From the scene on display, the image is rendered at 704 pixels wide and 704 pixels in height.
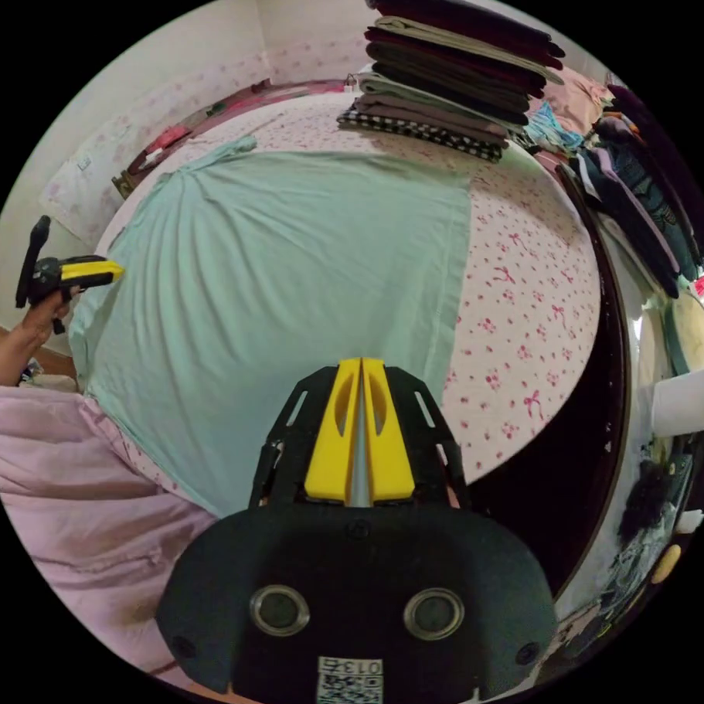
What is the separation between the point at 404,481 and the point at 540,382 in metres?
0.22

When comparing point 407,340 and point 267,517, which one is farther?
point 407,340

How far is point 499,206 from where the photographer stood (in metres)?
0.26

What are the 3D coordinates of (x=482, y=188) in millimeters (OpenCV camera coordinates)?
(219, -279, 270)

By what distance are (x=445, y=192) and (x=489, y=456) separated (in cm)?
34.6

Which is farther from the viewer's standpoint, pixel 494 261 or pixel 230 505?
pixel 494 261

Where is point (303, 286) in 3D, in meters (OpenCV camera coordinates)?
(-0.050, -0.067, 0.215)

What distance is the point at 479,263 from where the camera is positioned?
221mm

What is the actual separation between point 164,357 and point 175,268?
132mm

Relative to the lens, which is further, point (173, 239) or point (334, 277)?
point (173, 239)

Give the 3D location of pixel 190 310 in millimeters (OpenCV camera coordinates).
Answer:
(-190, -51, 214)

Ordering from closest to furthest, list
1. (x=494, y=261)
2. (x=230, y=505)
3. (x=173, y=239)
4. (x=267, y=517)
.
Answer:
(x=267, y=517), (x=230, y=505), (x=494, y=261), (x=173, y=239)

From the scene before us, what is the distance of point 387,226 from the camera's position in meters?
0.23

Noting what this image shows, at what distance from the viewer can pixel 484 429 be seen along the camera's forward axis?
17.1 centimetres

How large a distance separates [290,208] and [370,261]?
0.15 metres

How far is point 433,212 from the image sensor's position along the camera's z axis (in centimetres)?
24.3

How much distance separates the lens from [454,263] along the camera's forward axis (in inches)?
8.61

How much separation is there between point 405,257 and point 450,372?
129 millimetres

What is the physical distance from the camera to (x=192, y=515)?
152 millimetres

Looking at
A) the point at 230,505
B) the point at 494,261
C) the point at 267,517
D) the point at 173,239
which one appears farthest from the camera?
the point at 173,239

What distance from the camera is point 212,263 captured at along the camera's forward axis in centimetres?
23.2

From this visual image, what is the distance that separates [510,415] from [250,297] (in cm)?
28.9

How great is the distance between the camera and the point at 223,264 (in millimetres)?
230
